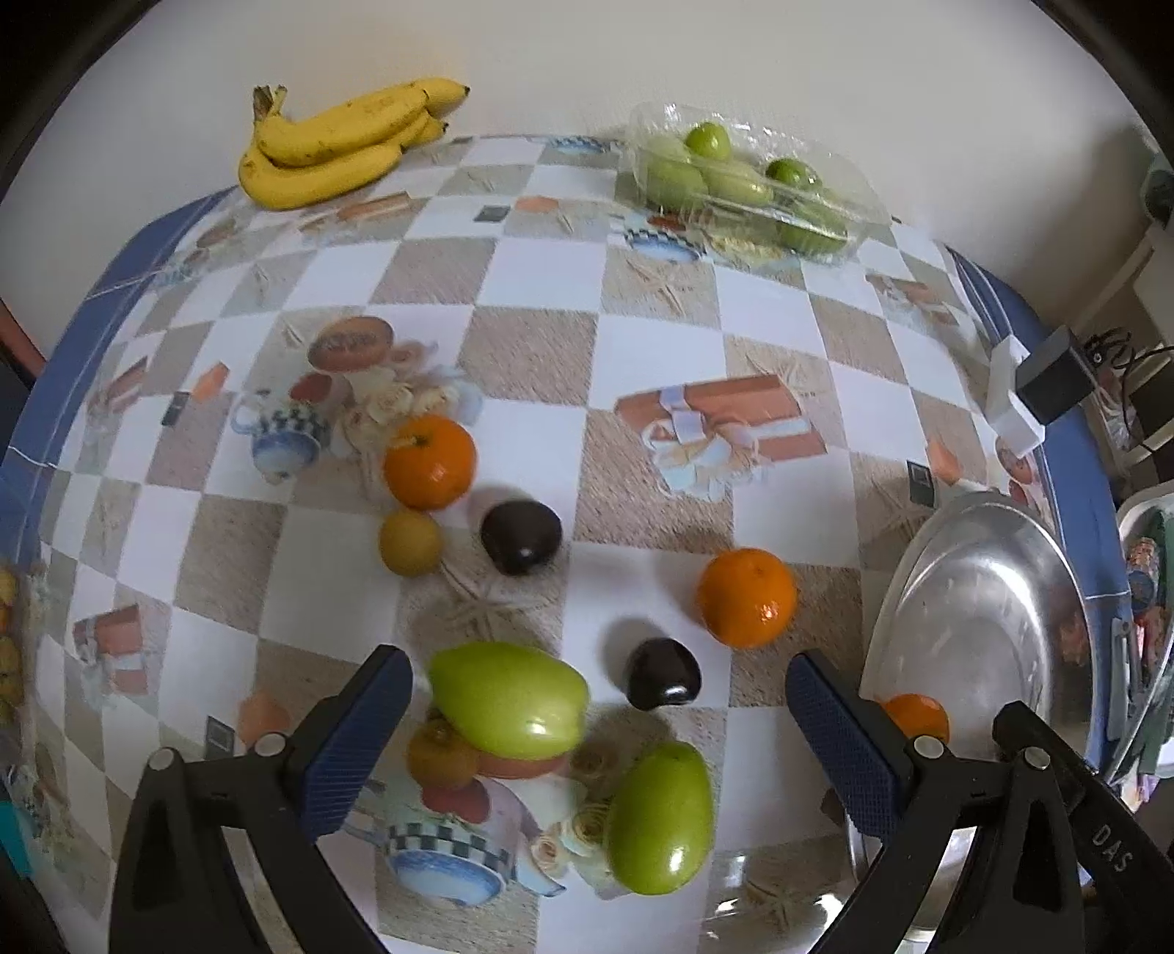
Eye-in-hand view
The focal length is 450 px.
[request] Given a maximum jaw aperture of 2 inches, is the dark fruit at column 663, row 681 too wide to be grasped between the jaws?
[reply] nope
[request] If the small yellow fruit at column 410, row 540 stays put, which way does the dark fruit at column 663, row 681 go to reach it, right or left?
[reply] left
